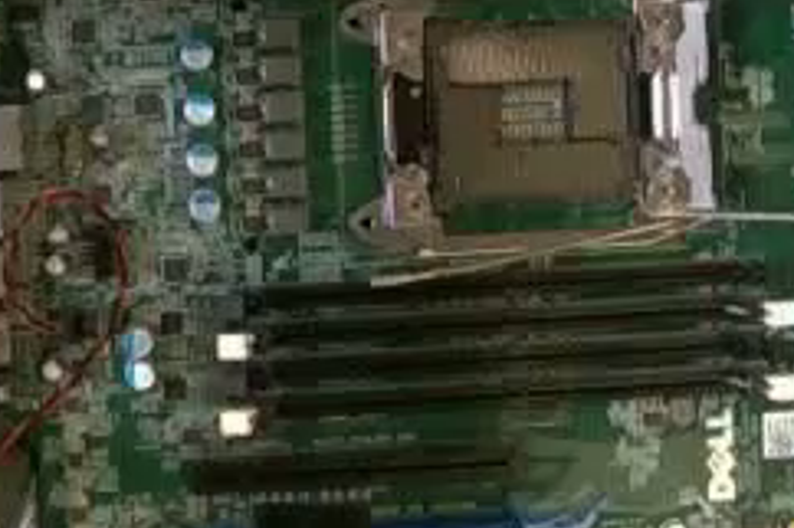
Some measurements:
> How much is the width of the square chip at <529, 96>?
[A] 3.2 centimeters
[B] 5.5 centimeters
B
> Looking at this photo, what's the depth of the motherboard at <421, 152>?
[A] 21.5 centimeters
[B] 35.6 centimeters
B
> distance camera the square chip at <529, 96>
[A] 35.7 centimeters
[B] 77.8 centimeters
[C] 16.4 centimeters
A
